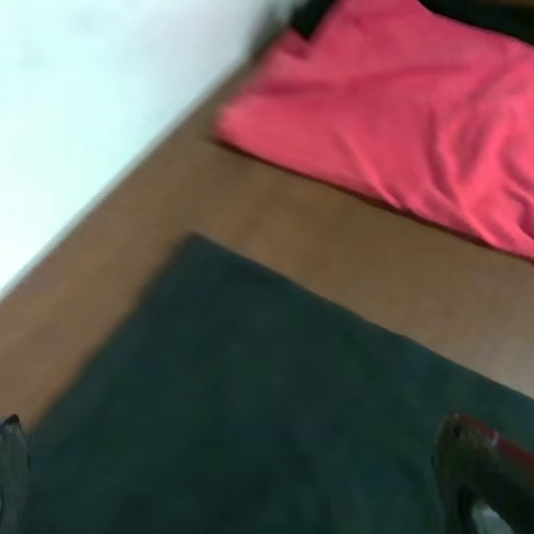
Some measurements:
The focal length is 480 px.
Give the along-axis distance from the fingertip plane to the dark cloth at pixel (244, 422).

13.1 cm

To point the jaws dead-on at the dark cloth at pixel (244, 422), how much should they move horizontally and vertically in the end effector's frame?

0.6 cm right, 12.1 cm down

